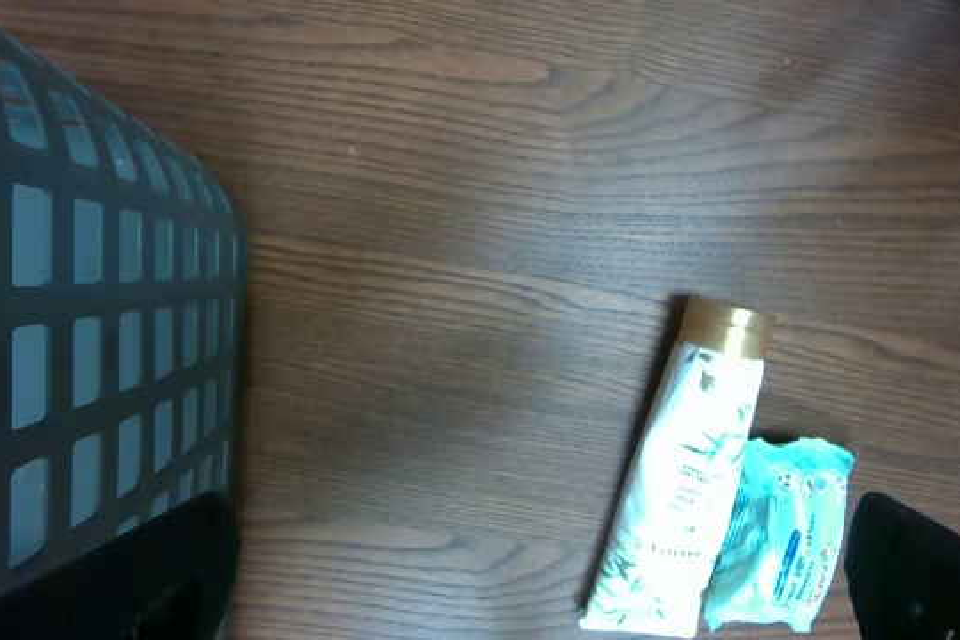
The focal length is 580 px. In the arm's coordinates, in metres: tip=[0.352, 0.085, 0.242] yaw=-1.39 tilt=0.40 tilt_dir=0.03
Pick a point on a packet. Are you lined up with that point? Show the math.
Packet: at (774, 569)
Going straight down, the gripper lands at: (505, 354)
Offset right in the picture: about 0.154 m
Offset up in the picture: about -0.121 m
Picture right, in the arm's axes = (cos(yaw), sin(yaw)) = (cos(-1.39), sin(-1.39)) = (0.180, -0.984)
Picture up, in the arm's axes = (-sin(yaw), cos(yaw)) = (0.984, 0.180)
Move = offset right * picture right + offset up * picture up = 0.154 * (0.180, -0.984) + (-0.121) * (0.984, 0.180) = (-0.091, -0.173) m
Goal = tip + move = (0.352, 0.085) + (-0.091, -0.173) = (0.261, -0.088) m
Distance to move = sqrt((-0.091)^2 + (-0.173)^2) = 0.195 m
Lined up (within 0.02 m)? 0.195 >= 0.02, so no
